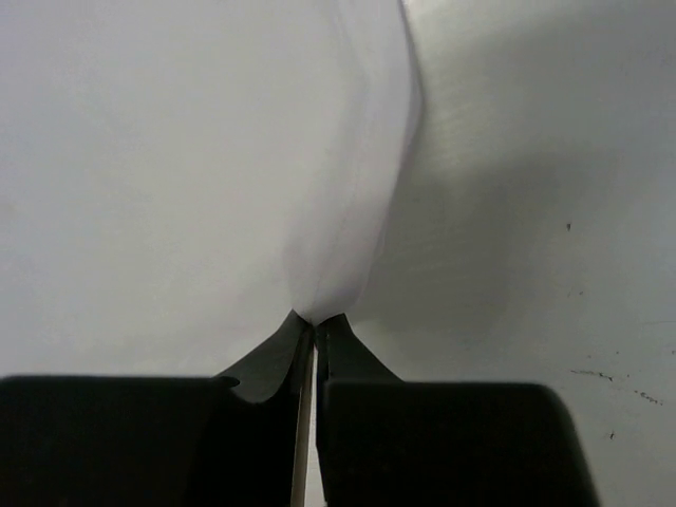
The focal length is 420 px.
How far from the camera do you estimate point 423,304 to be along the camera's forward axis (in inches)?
6.49

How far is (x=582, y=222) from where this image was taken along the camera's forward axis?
133mm

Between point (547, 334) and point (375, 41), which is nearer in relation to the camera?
point (375, 41)

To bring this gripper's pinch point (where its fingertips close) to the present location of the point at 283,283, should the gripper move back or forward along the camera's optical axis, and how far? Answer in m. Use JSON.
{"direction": "forward", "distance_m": 0.028}

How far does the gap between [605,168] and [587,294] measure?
4.6 cm

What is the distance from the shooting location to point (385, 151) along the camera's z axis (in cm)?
13.8

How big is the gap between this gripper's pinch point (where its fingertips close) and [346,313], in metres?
0.029

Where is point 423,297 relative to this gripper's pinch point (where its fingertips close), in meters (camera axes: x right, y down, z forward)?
(0.040, -0.002, 0.014)

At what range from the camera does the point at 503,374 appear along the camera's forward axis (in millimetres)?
172

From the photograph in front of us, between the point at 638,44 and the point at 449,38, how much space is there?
0.048 m

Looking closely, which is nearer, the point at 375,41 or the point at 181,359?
the point at 375,41

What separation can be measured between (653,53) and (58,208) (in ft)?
0.749

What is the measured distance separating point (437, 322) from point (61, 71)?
0.173 m

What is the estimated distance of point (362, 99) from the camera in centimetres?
13.1

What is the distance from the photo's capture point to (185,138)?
0.506ft

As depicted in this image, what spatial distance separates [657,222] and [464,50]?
0.264 feet

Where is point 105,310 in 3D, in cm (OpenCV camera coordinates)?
(-12.3, 2.7, 21.7)

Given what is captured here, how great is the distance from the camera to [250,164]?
0.501 ft

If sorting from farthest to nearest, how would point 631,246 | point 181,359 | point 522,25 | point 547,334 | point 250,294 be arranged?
point 181,359 → point 250,294 → point 547,334 → point 631,246 → point 522,25

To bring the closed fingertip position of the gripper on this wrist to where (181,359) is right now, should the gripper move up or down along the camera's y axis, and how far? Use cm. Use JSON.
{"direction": "down", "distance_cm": 3.7}

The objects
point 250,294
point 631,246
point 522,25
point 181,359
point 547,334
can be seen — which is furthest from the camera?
point 181,359

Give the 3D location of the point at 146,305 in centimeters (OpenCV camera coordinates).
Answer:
(-9.7, 2.3, 20.7)

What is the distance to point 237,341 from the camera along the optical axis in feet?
0.668

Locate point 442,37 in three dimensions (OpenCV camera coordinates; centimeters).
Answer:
(3.0, -6.4, 11.7)

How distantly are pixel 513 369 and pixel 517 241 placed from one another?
59 mm

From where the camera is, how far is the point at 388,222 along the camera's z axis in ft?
0.495

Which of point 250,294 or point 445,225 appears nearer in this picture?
point 445,225
